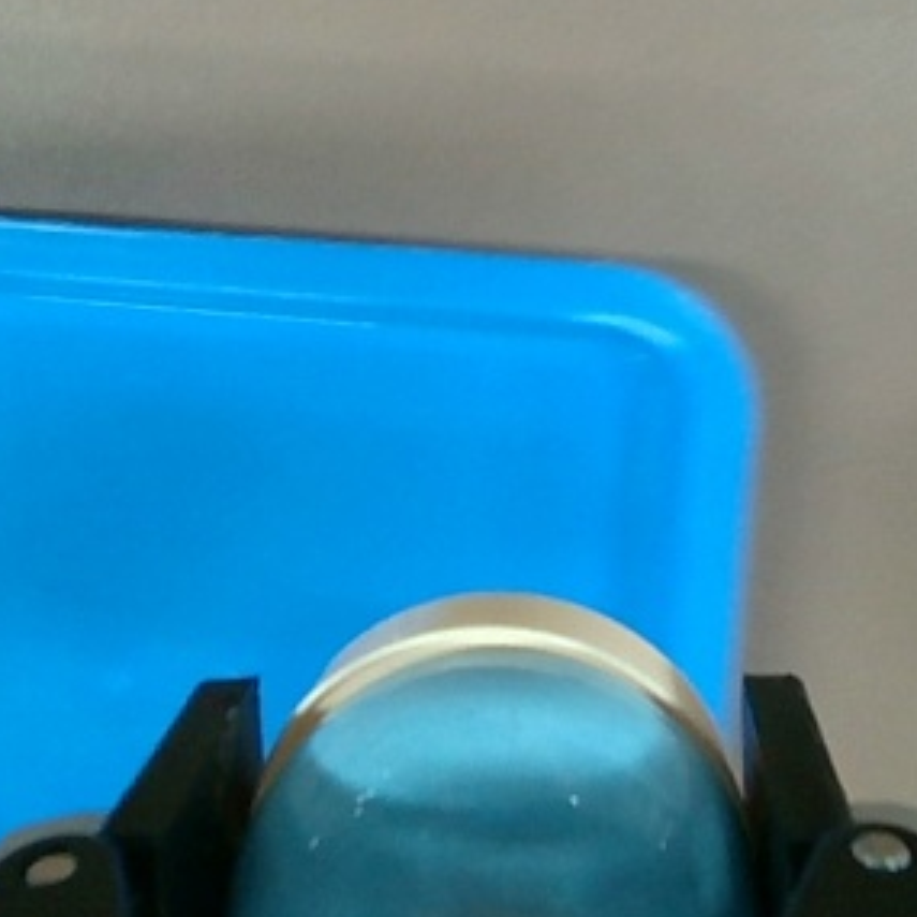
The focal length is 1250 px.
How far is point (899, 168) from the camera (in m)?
0.31
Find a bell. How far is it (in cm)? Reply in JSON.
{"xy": [497, 818], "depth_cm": 12.1}
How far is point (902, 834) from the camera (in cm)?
11.4
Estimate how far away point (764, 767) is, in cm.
13.2
